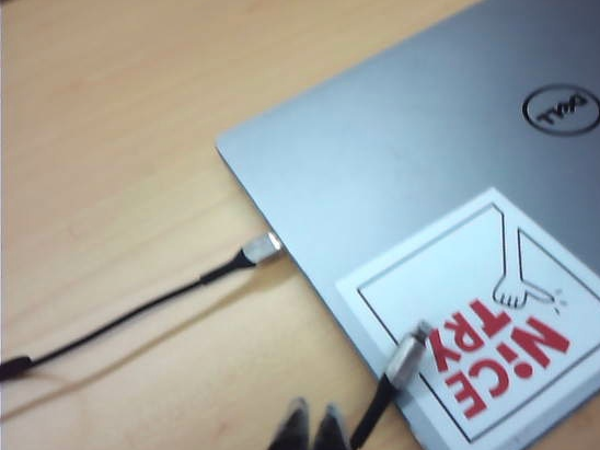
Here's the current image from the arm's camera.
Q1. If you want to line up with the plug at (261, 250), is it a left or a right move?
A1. Hmm, left.

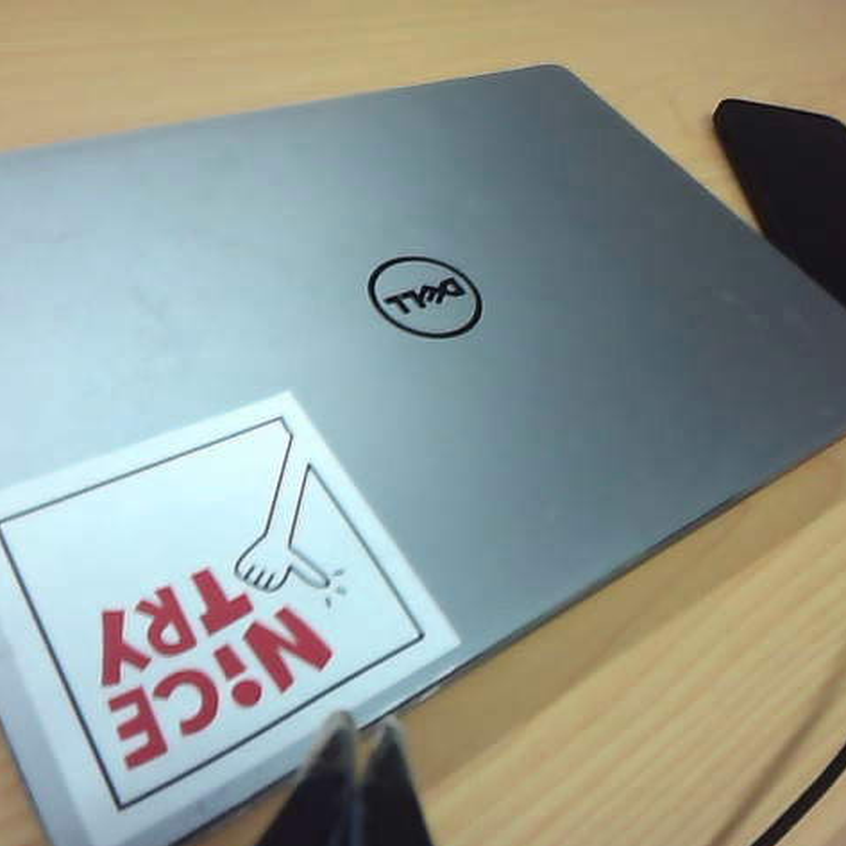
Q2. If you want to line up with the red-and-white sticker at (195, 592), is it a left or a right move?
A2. Hmm, left.

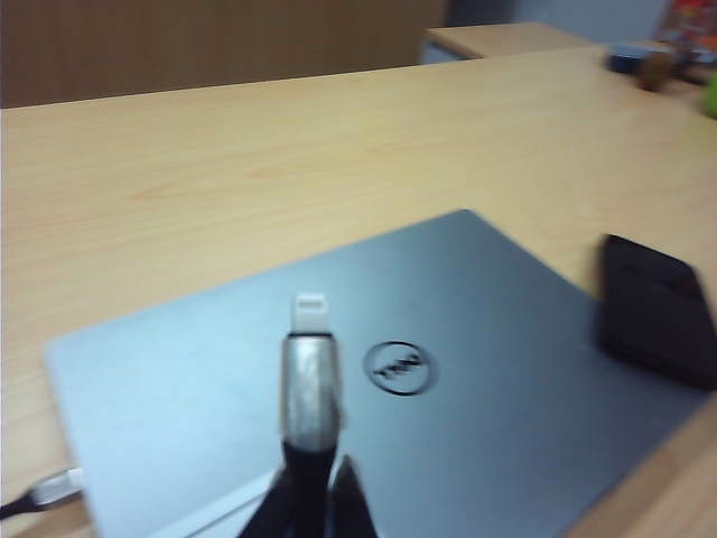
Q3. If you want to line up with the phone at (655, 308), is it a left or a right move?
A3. Hmm, right.

